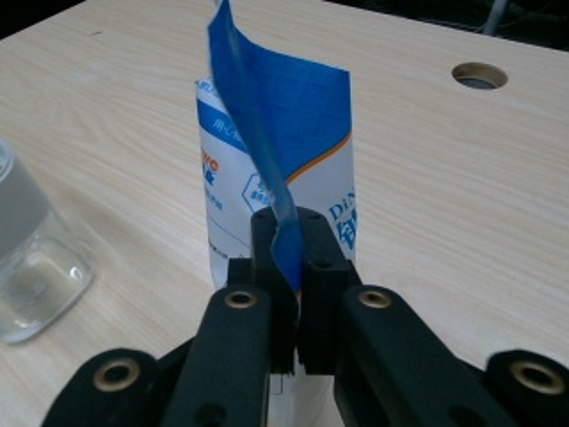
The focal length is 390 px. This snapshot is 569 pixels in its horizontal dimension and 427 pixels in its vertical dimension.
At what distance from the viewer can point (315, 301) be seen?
0.079 m

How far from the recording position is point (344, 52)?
428mm

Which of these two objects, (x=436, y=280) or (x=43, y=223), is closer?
(x=43, y=223)

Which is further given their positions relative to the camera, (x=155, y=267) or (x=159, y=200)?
(x=159, y=200)

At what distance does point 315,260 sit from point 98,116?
35.6cm

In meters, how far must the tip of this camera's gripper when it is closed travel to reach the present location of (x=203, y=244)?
0.163

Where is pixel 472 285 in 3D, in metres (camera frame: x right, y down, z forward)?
(0.113, 0.044, 0.244)

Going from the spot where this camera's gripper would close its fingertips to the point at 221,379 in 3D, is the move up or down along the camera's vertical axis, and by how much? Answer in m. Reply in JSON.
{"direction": "down", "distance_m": 0.017}

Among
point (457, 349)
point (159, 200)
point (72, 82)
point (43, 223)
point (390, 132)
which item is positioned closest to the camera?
point (43, 223)

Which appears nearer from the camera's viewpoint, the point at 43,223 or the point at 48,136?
the point at 43,223

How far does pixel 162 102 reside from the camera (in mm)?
378

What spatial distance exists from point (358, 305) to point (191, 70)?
0.401m

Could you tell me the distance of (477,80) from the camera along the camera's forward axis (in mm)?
395

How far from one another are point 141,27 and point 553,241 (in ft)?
1.633

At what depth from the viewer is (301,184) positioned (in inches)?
5.33

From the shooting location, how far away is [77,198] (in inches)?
11.65

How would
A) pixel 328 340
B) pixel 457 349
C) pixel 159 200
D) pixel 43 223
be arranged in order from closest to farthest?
1. pixel 328 340
2. pixel 43 223
3. pixel 457 349
4. pixel 159 200

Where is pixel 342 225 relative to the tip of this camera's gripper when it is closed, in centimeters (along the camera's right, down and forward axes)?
(2.4, -0.2, 4.4)

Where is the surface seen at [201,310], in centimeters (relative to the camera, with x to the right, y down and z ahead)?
(-5.1, 6.0, 23.4)

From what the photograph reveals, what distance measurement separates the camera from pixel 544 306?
235 millimetres

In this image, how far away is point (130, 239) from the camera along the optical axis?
26.9 centimetres

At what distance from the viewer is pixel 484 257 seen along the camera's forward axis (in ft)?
0.843

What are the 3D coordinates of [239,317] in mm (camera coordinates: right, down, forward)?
(-8, 18, 66)

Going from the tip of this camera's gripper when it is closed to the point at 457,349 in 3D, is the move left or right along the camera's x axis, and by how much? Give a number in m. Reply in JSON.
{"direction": "right", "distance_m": 0.095}

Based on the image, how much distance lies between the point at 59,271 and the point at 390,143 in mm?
271

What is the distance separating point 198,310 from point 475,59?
1.225 ft

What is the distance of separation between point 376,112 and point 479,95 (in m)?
0.098
